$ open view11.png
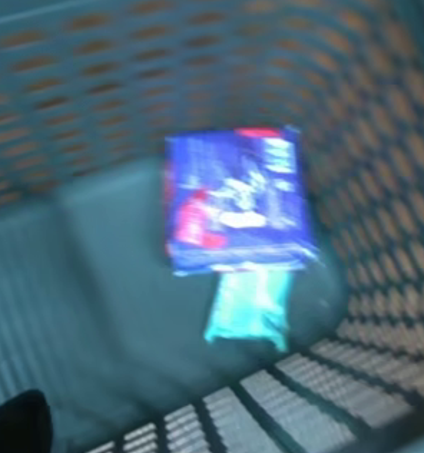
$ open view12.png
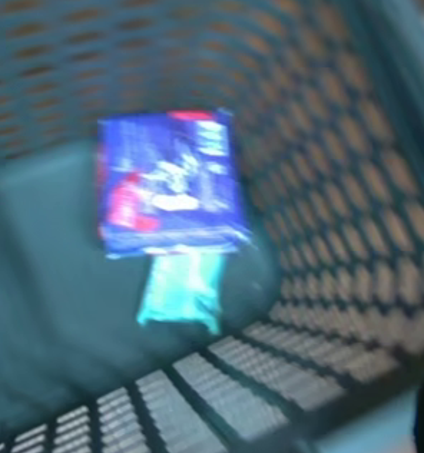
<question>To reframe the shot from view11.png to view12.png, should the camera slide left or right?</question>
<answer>right</answer>
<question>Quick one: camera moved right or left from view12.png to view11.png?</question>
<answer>left</answer>
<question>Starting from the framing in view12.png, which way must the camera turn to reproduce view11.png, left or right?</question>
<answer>left</answer>
